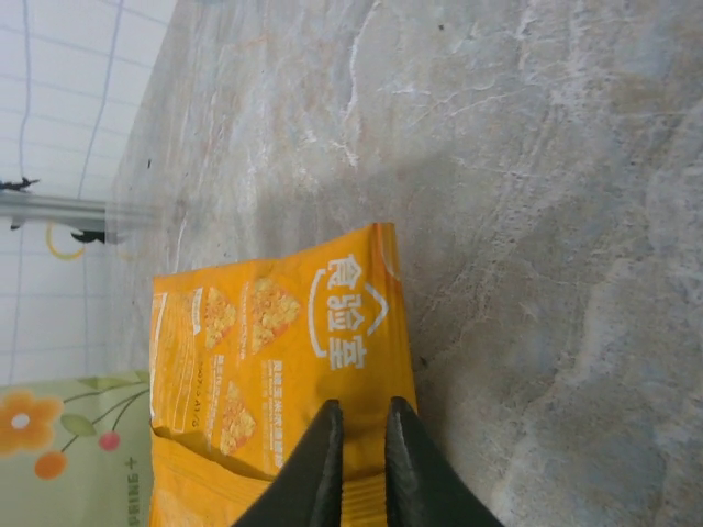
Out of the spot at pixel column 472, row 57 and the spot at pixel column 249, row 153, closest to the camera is the spot at pixel column 472, row 57.
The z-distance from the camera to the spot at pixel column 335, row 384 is ten centimetres.
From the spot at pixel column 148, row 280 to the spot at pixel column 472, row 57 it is thirty-nine centimetres.
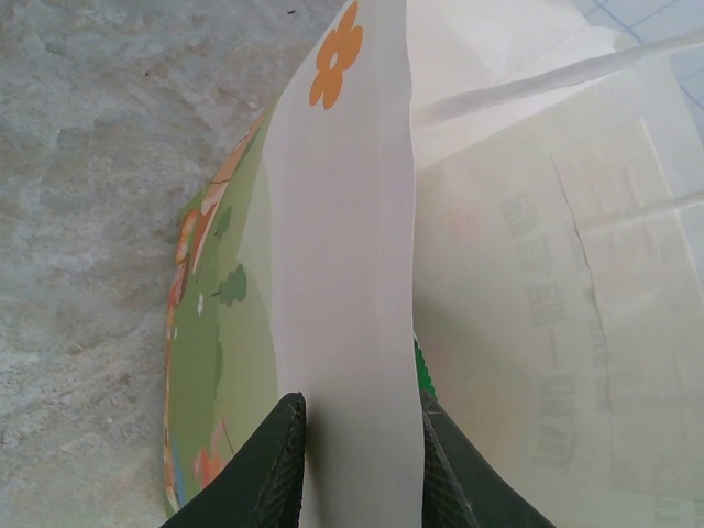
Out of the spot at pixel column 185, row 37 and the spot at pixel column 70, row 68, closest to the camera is the spot at pixel column 70, row 68.
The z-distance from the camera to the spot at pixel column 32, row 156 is twenty-seven centimetres.
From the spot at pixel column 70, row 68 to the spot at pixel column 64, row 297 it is sixteen centimetres.
